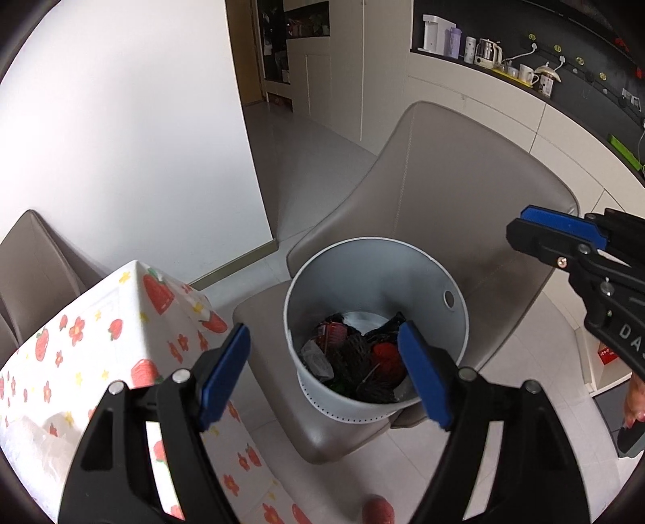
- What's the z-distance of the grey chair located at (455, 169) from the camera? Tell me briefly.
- Maybe 13.9 inches.
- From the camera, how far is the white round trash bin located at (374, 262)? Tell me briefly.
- The camera is 14.3 inches from the white round trash bin located at (374, 262).
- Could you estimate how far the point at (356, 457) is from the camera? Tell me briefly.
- The camera is 26.8 inches from the point at (356, 457).
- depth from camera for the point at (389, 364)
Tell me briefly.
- 16.6 inches, roughly.
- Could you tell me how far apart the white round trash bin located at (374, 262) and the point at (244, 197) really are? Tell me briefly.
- ~30.7 inches
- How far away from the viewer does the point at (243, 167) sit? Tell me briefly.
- That's 34.2 inches.
